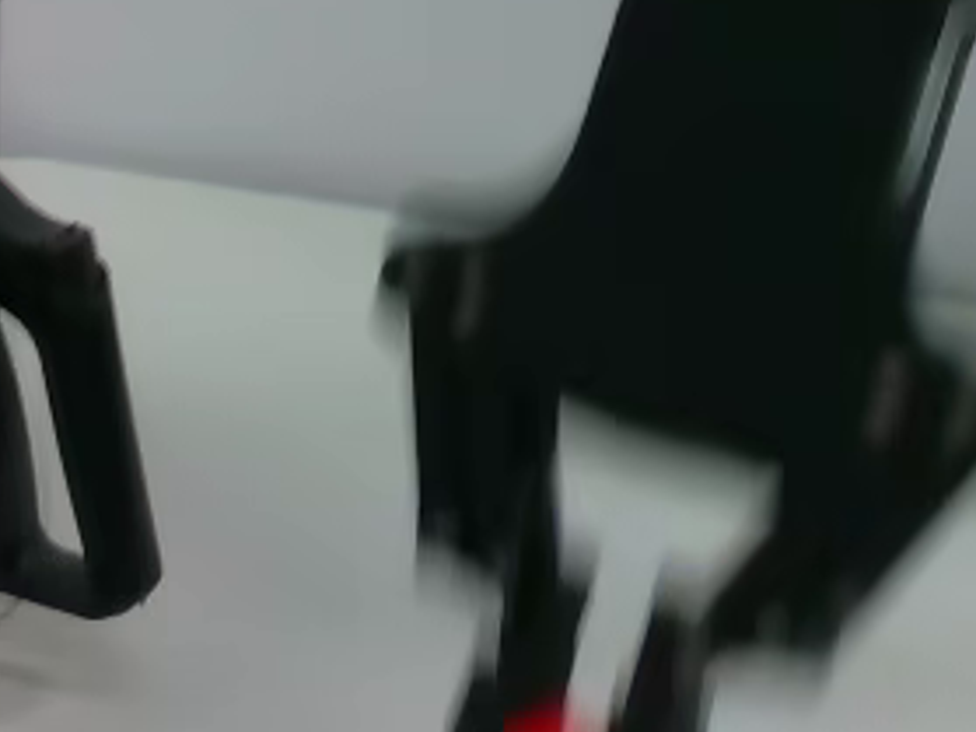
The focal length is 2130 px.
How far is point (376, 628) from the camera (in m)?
0.543
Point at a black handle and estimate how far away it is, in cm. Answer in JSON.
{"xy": [26, 264], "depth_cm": 46.4}
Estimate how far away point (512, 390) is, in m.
0.321
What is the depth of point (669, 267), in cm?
31.2
